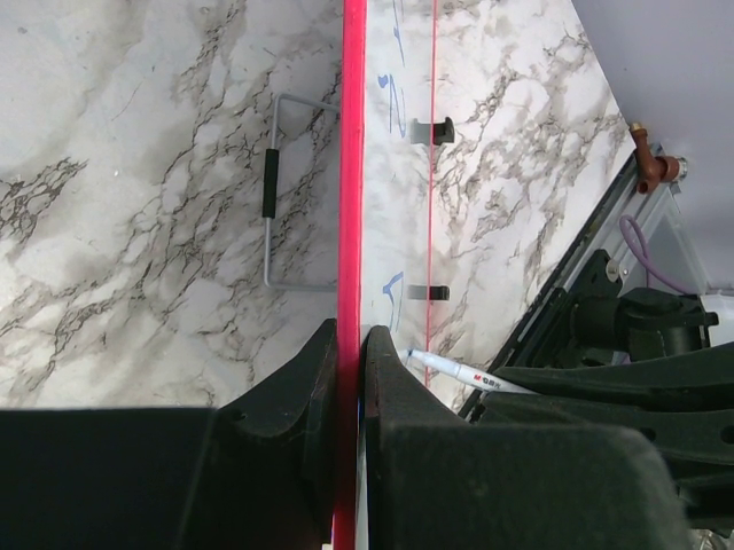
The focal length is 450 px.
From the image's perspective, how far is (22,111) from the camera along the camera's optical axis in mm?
266

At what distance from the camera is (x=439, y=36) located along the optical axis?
438 mm

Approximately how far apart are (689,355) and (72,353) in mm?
345

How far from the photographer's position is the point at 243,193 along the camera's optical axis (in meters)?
0.34

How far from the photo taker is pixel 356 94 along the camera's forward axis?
0.13 m

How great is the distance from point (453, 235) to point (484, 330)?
0.11 m

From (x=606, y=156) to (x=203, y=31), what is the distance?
51.2 cm

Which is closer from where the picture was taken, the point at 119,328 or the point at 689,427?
the point at 689,427

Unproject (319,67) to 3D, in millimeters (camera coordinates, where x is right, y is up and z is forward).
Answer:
(-42, 177, 369)

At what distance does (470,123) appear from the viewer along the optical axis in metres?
0.46

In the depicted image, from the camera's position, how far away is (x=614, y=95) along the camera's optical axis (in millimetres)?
620

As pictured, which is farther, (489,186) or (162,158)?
(489,186)

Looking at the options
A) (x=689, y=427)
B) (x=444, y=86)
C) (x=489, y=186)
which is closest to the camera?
(x=689, y=427)

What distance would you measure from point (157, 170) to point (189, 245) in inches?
2.18

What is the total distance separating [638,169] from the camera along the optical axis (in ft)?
2.07

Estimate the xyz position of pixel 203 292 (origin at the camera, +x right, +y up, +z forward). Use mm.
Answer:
(-120, -9, 324)

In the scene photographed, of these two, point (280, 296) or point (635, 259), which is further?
point (635, 259)

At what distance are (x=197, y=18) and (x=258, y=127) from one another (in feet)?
0.27

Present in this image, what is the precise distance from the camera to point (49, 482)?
0.117ft

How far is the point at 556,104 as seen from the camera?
0.54 meters

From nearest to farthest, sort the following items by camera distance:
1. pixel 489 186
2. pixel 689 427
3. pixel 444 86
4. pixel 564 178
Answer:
1. pixel 689 427
2. pixel 444 86
3. pixel 489 186
4. pixel 564 178

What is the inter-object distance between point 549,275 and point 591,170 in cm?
15.8

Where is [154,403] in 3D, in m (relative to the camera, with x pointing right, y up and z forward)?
(-0.149, -0.085, 0.307)
